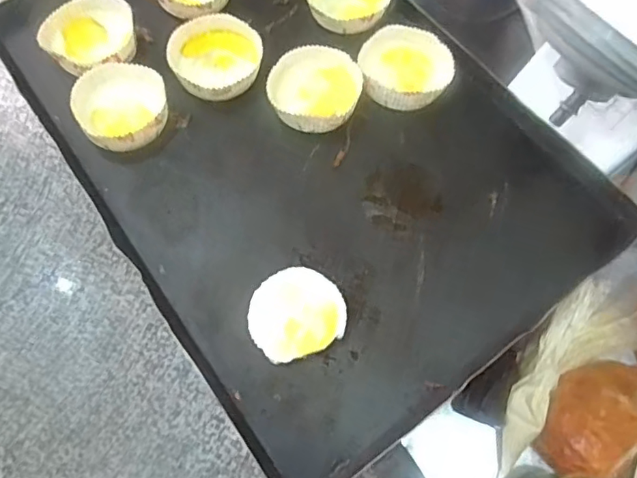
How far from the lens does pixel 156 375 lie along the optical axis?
4.793ft

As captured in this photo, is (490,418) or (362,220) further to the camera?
(490,418)

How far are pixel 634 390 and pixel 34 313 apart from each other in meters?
1.47

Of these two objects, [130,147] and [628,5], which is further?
[130,147]

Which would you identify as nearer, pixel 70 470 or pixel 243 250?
pixel 243 250

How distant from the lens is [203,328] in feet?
1.51

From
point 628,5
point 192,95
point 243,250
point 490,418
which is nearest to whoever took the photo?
point 628,5

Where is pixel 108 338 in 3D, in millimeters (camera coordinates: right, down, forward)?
(-589, 277, 1503)

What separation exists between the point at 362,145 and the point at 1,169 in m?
1.59

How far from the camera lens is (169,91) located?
54.8 centimetres

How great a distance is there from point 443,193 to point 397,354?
0.537 ft

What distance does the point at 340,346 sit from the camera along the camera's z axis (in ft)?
1.51

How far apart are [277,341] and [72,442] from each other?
3.948 feet

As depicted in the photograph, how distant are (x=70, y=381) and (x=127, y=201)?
1145 millimetres

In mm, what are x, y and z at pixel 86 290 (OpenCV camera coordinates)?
(-673, 149, 1551)

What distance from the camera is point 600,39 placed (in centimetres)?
34.1

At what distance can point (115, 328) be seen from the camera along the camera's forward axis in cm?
151.6

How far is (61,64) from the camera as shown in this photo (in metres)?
0.54

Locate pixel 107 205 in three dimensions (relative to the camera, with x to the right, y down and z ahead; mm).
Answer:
(-199, -32, 502)

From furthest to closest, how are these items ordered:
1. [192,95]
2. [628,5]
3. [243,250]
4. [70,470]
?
[70,470] → [192,95] → [243,250] → [628,5]

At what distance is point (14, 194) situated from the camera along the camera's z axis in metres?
1.67

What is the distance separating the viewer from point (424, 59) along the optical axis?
1.857 ft

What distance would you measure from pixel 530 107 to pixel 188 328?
398 mm
